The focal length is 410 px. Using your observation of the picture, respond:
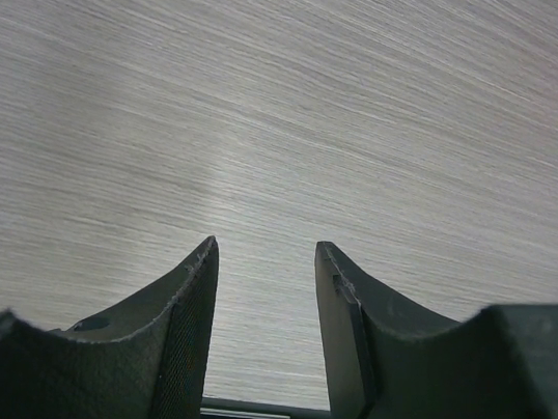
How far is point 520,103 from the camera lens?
38.9 cm

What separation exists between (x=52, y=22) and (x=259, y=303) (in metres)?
0.251

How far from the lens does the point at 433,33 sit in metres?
0.351

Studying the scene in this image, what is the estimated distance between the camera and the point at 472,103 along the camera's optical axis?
372 mm

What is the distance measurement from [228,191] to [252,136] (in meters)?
0.046

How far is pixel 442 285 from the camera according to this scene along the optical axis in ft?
1.268

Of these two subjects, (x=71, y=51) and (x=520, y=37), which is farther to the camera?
(x=520, y=37)

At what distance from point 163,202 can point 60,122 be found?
87mm

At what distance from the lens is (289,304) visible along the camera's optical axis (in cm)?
34.1

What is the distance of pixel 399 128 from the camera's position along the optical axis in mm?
352

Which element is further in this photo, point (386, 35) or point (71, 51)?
point (386, 35)

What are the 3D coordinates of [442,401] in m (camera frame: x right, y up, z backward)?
(0.019, -0.023, -0.048)

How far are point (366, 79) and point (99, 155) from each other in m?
0.218

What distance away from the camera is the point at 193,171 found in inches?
11.93

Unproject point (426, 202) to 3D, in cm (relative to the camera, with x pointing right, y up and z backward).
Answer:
(13.4, 0.6, -37.0)

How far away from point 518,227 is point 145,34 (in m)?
0.383

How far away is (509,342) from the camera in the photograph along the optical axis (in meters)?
0.035

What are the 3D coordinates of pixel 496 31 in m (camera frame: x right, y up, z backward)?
(0.202, 0.165, -0.371)

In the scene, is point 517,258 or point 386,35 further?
point 517,258

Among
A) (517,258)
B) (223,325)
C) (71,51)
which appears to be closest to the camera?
(71,51)

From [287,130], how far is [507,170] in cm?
22.9

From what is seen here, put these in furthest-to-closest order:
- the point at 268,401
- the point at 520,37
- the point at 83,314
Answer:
1. the point at 520,37
2. the point at 268,401
3. the point at 83,314

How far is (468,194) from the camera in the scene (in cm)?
38.3
